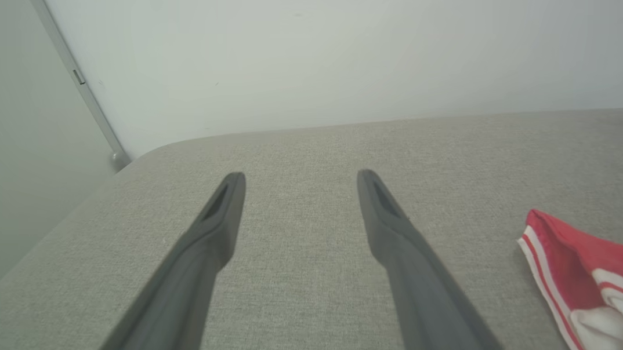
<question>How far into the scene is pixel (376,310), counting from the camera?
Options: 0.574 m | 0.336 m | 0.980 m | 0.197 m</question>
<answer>0.197 m</answer>
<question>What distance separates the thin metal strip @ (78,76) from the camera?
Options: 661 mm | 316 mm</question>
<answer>661 mm</answer>
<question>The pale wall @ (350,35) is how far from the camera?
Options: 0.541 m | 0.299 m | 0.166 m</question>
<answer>0.541 m</answer>
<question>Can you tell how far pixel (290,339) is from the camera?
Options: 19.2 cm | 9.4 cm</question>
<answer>19.2 cm</answer>
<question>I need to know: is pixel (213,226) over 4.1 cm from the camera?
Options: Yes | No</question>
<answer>Yes</answer>
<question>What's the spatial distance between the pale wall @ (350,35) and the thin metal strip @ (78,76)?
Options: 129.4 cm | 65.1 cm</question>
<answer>65.1 cm</answer>
